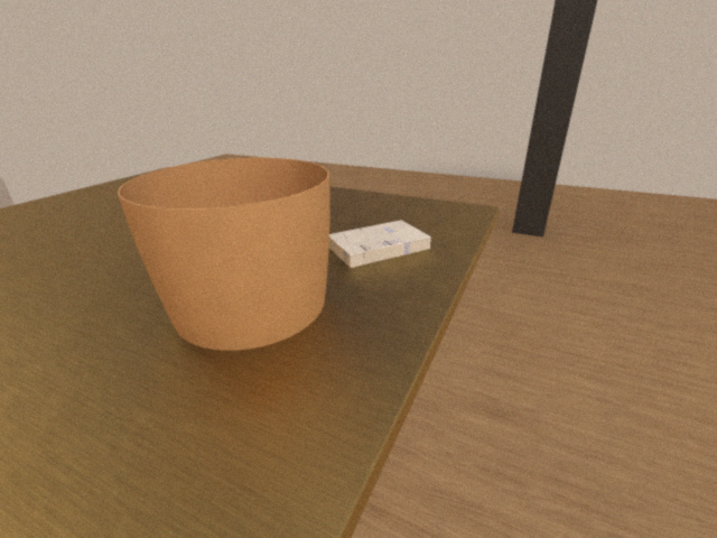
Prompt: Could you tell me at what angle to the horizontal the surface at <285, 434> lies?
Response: Around 0 degrees.

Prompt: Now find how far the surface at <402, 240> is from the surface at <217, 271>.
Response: Around 14 in.

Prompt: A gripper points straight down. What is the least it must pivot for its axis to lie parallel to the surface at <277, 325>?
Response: Around 8 degrees.

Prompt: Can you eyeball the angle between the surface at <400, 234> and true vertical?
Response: Around 90 degrees.

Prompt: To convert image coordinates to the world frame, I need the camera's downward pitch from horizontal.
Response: Around 28 degrees.

